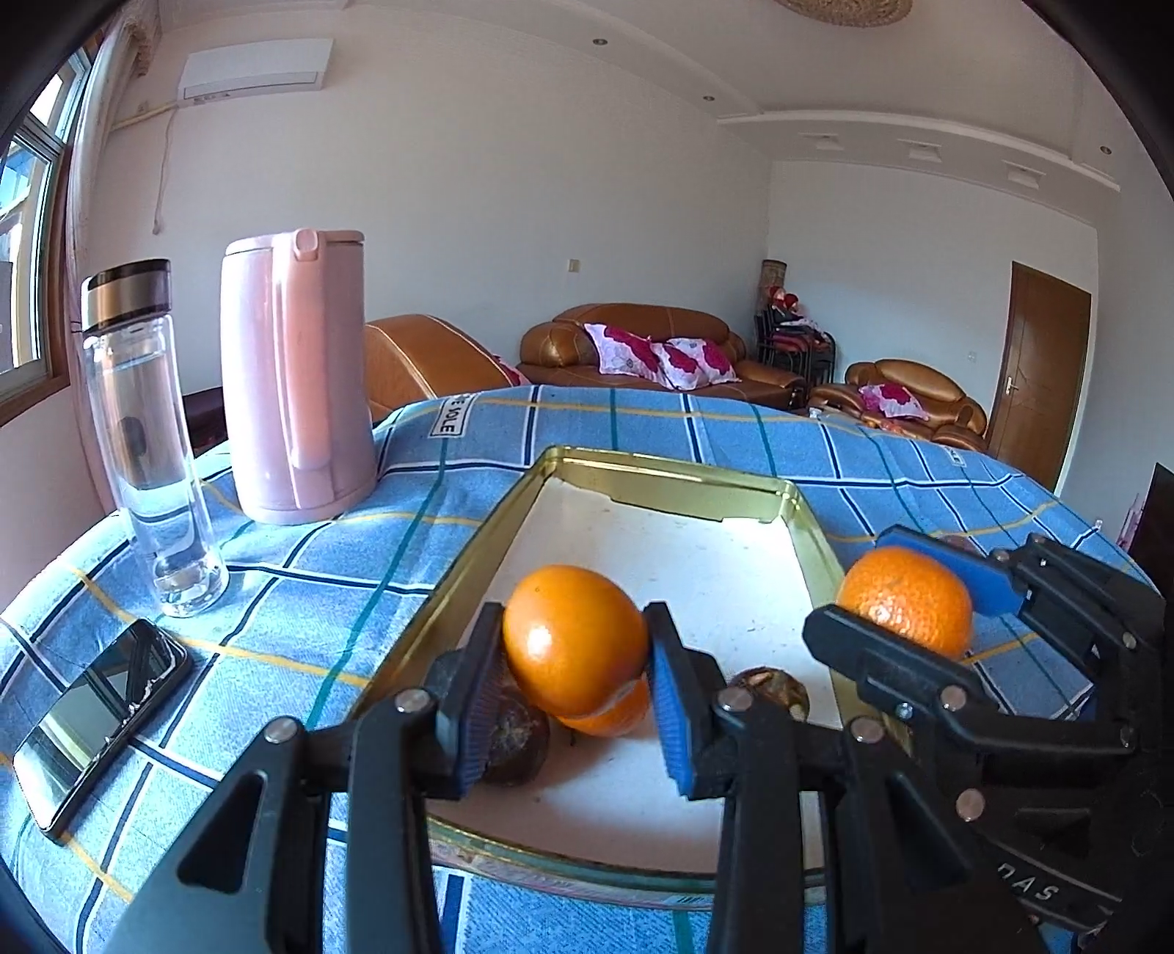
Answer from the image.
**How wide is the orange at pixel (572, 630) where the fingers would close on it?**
3.3 cm

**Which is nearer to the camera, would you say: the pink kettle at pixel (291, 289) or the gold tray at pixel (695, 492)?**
the pink kettle

